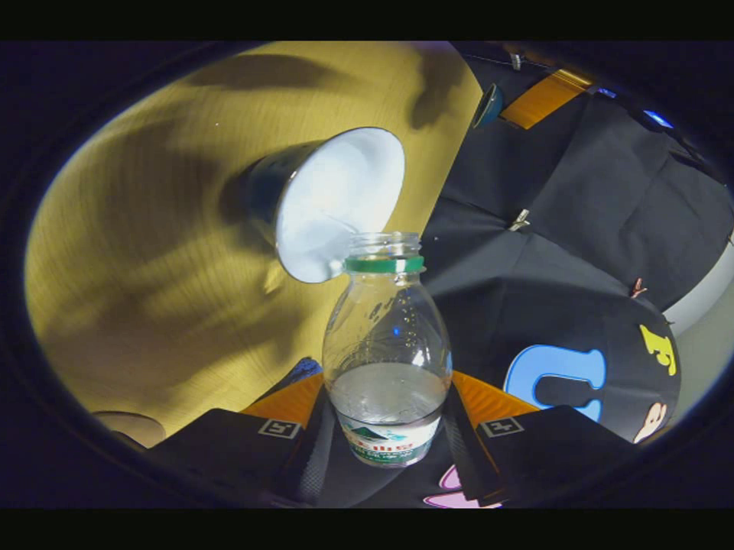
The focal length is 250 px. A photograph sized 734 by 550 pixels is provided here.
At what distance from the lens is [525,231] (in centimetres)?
52.9

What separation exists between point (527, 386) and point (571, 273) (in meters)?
0.324

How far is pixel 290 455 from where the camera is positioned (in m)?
0.055

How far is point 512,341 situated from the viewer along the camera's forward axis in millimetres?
430

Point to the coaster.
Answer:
[126,426]

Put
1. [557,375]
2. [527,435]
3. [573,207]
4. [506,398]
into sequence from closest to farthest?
[527,435]
[506,398]
[557,375]
[573,207]

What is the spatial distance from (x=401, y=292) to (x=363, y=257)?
22mm

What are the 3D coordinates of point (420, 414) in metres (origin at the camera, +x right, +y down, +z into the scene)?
(0.024, 0.074, 0.095)

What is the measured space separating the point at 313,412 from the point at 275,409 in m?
0.018

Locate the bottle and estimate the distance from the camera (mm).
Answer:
(386, 351), 95 mm

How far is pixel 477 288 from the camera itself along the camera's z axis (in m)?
0.515

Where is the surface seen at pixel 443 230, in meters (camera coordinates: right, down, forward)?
(0.203, -0.138, 0.623)

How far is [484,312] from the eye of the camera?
1.587 feet

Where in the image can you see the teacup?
(332,202)

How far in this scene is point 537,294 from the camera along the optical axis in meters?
0.451

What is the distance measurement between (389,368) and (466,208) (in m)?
0.653

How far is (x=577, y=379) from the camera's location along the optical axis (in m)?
0.323

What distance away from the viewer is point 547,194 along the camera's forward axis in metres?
0.491

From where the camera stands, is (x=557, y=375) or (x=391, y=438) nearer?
(x=391, y=438)

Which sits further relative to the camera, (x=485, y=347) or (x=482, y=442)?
(x=485, y=347)
